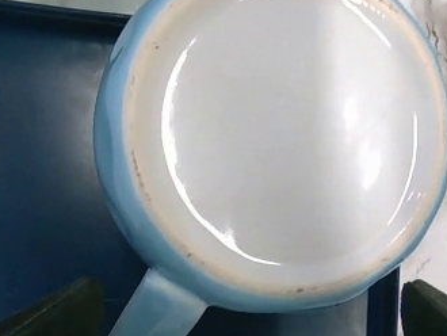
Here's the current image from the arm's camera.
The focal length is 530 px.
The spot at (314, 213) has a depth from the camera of 11.1 centimeters.
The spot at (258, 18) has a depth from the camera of 11.5 centimeters.
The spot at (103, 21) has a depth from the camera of 19.5 centimeters.
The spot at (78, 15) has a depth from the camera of 19.3 centimeters.
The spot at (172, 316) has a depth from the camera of 11.4 centimeters.
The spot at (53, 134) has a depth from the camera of 19.3 centimeters.
